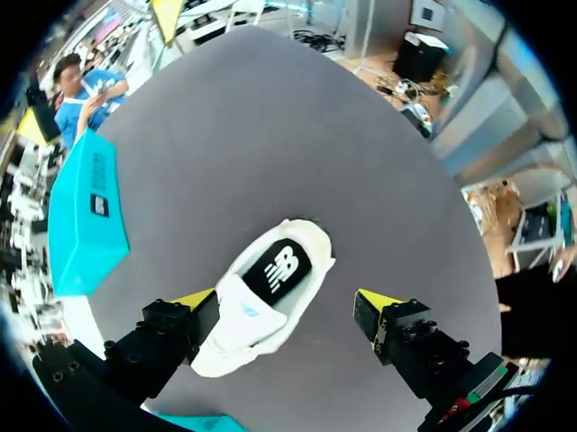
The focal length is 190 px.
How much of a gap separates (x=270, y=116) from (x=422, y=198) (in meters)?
0.317

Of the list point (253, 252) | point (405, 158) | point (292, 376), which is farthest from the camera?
point (405, 158)

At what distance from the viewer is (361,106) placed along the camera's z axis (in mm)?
315

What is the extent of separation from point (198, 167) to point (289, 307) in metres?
0.285

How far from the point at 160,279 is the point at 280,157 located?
1.014 feet

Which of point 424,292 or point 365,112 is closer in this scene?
point 424,292

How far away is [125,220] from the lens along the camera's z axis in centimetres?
31.7

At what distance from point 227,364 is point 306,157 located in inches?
12.90

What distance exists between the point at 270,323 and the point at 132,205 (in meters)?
0.387

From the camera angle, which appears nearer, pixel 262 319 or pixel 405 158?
pixel 262 319

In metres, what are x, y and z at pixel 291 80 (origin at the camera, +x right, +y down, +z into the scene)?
(0.011, -0.315, 0.344)

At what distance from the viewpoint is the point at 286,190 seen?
11.59 inches

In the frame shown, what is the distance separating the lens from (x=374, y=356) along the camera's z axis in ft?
0.753

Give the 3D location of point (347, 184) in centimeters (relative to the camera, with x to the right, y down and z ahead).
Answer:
(9.6, -5.6, 28.7)

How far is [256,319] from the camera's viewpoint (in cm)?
16.3

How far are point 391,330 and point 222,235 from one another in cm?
27.2

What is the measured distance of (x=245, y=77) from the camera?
1.187ft

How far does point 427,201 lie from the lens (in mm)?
269

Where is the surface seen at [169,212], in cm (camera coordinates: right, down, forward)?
(-21.7, -1.4, 30.7)

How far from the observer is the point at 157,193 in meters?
0.319

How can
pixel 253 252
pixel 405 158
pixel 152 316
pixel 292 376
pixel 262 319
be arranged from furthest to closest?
pixel 405 158 > pixel 292 376 > pixel 253 252 > pixel 262 319 > pixel 152 316

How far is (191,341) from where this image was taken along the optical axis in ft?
0.205

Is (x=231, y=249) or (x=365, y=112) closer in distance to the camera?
(x=231, y=249)
